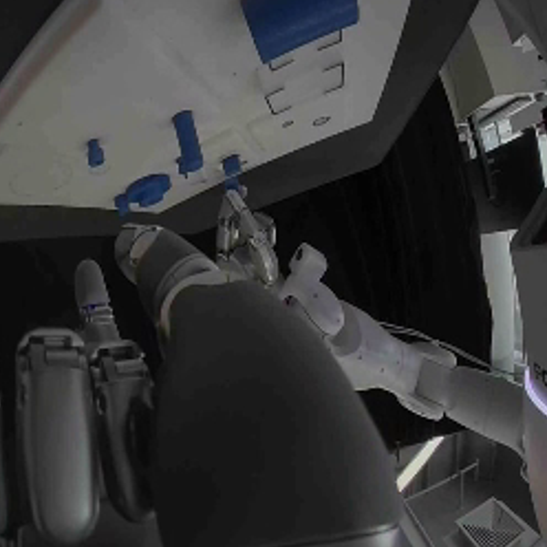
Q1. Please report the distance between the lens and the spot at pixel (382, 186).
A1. Around 1.471m.

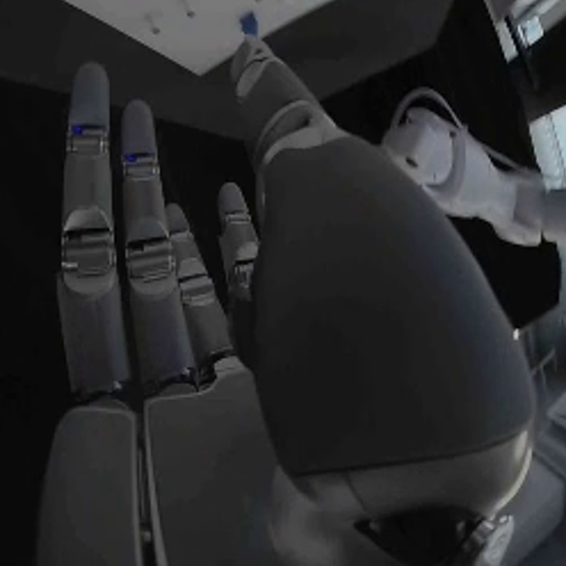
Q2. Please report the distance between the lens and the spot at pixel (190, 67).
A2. Around 0.363m.

